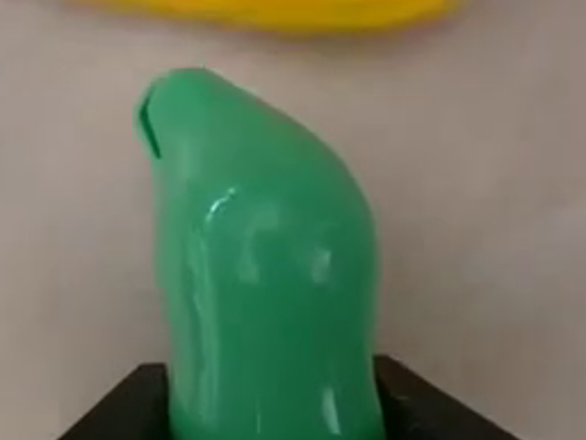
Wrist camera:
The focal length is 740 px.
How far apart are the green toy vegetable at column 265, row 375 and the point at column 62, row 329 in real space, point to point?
Roughly 50 mm.

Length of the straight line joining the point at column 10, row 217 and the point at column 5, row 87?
Roughly 21 mm.

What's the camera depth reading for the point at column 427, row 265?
Roughly 116 mm.

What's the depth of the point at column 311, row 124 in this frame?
Roughly 115 mm.

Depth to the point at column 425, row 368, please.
Roughly 116 mm.

